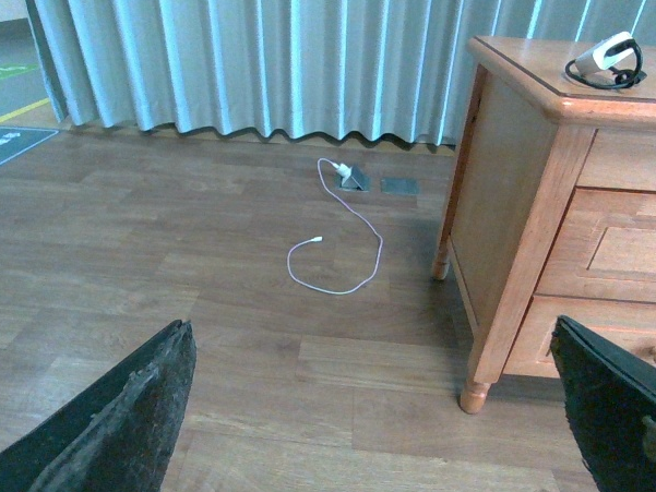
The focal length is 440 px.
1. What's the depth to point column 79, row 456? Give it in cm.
roughly 6.3cm
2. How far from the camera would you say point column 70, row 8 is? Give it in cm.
roughly 149.2cm
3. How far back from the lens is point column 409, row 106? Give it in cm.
roughly 168.1cm
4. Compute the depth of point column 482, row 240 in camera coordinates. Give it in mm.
roughly 678mm
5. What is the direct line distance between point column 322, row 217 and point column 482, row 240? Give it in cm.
roughly 63.9cm
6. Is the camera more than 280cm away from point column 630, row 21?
nope
